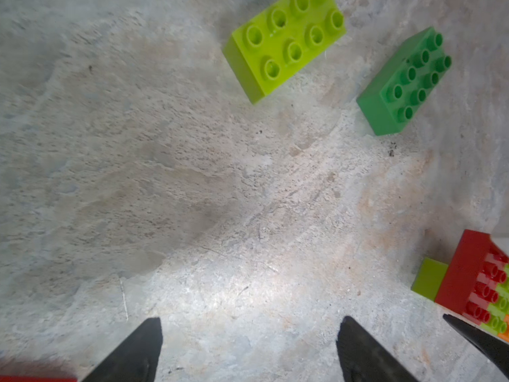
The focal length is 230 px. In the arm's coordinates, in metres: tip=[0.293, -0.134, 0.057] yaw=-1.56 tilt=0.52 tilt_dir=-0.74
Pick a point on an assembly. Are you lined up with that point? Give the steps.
Assembly: pixel (487, 285)
Spot straight below the gripper: (223, 278)
Error right in the picture ≈ 0.195 m
Error up in the picture ≈ -0.021 m
Picture right, in the arm's axes = (cos(yaw), sin(yaw)) = (cos(-1.56), sin(-1.56)) = (0.011, -1.000)
Picture up, in the arm's axes = (-sin(yaw), cos(yaw)) = (1.000, 0.011)
Move = error right × picture right + error up × picture up = 0.195 × (0.011, -1.000) + (-0.021) × (1.000, 0.011) = (-0.019, -0.195) m
New position = tip + move = (0.293, -0.134) + (-0.019, -0.195) = (0.274, -0.329) m
Length of the move = √((-0.019)² + (-0.195)²) = 0.196 m
Lined up (within 0.02 m)? 0.196 ≥ 0.02, so no
